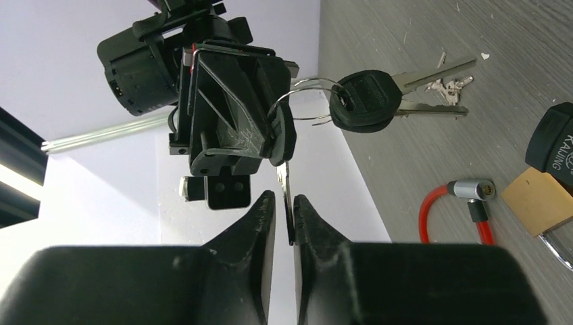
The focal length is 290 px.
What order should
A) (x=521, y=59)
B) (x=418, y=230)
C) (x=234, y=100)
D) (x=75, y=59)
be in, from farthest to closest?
(x=75, y=59)
(x=418, y=230)
(x=521, y=59)
(x=234, y=100)

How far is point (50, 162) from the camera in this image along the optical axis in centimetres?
95.7

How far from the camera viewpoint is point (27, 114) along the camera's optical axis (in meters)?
0.865

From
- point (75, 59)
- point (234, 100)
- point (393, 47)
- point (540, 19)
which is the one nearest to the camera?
point (234, 100)

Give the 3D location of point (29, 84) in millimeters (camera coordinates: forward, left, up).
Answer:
(787, 699, 217)

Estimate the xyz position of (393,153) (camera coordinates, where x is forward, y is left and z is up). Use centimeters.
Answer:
(57.5, -21.2, 2.2)

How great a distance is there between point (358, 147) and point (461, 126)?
1.338 ft

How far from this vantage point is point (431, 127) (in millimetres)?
428

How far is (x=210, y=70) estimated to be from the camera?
164mm

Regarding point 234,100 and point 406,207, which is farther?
point 406,207

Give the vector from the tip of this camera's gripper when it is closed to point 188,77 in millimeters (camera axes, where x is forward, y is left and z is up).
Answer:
(44, 62, 75)

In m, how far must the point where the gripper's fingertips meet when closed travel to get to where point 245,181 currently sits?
0.137

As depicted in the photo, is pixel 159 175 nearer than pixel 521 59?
No

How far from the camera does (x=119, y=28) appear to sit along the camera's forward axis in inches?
28.17

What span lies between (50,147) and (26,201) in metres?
1.854

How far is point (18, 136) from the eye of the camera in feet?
6.714

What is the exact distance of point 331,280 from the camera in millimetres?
46

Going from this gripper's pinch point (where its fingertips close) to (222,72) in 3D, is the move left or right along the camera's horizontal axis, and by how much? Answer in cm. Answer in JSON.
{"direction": "left", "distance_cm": 3.3}

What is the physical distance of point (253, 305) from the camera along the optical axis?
7.0 centimetres

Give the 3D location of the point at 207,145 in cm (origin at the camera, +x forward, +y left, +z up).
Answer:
(20.4, 5.5, 1.3)

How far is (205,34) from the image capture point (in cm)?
24.8

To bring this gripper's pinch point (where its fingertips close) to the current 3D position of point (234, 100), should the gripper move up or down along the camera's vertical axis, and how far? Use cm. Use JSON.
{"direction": "up", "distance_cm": 5.1}

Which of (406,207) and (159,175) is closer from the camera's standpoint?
(406,207)

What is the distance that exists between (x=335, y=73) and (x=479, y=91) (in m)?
0.507

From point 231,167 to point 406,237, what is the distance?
50.8 centimetres

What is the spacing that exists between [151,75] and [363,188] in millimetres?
667

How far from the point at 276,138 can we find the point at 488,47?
28.5 centimetres
